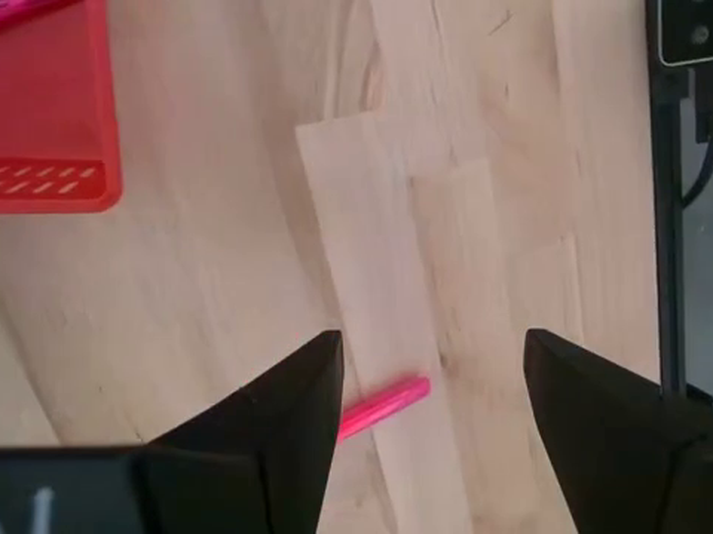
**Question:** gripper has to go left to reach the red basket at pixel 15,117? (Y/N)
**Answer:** Y

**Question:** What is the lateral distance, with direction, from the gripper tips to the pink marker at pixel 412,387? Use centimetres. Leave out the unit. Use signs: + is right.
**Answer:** -0.1

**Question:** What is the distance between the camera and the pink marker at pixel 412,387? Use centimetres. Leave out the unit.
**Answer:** 26.0

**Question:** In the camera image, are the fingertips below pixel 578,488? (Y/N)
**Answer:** N

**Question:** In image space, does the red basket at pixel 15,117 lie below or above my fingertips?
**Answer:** above

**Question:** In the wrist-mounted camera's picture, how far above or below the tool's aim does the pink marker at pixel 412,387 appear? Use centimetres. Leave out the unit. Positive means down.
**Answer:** 9.3

